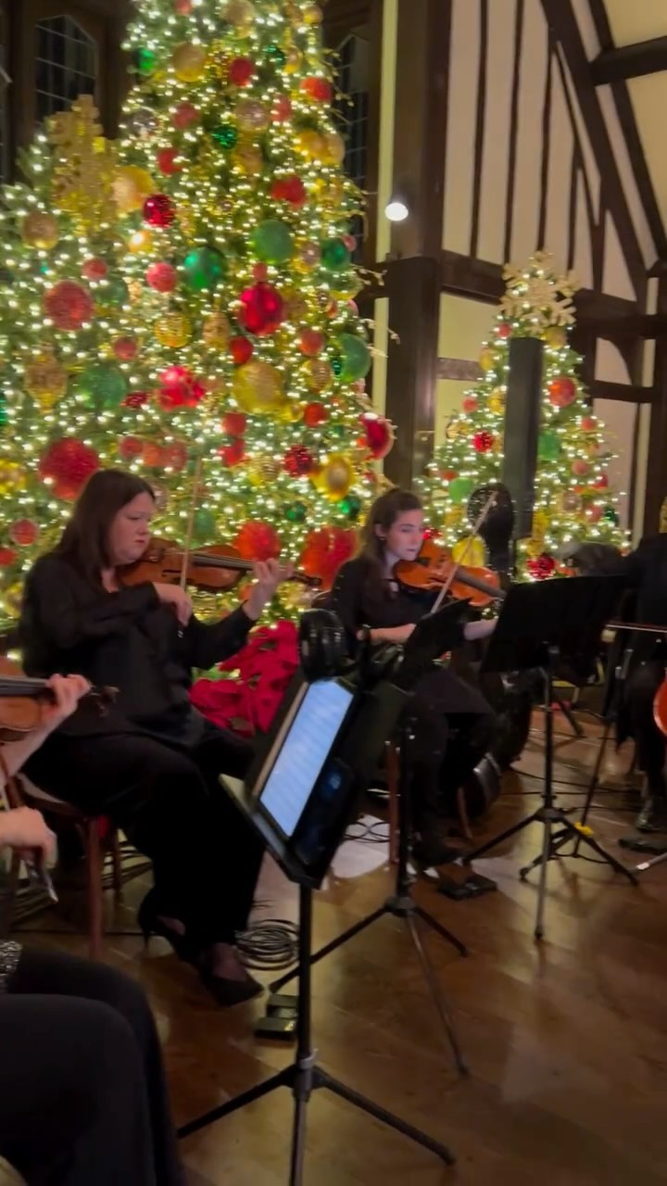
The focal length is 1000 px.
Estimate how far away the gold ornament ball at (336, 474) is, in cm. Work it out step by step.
Opposite edges: (347, 459), (321, 493)
Physical size: about 20.8 cm
Size in pixels = sqrt((347 - 321)^2 + (493 - 459)^2) = 43 px
Depth = focal length * physical size / size in pixels = 1000 * 20.8 / 43 = 483.7 cm
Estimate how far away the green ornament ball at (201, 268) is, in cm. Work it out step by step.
Opposite edges: (204, 246), (204, 290)
Physical size: about 19.7 cm
Size in pixels = 290 - 246 = 44 px
Depth = focal length * physical size / size in pixels = 1000 * 19.7 / 44 = 447.7 cm
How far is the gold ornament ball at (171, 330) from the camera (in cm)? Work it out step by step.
Opposite edges: (173, 311), (173, 348)
Physical size: about 16.6 cm
Size in pixels = 348 - 311 = 37 px
Depth = focal length * physical size / size in pixels = 1000 * 16.6 / 37 = 448.6 cm
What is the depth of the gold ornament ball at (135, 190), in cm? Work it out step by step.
Opposite edges: (130, 165), (130, 213)
Physical size: about 20.6 cm
Size in pixels = 213 - 165 = 48 px
Depth = focal length * physical size / size in pixels = 1000 * 20.6 / 48 = 429.2 cm
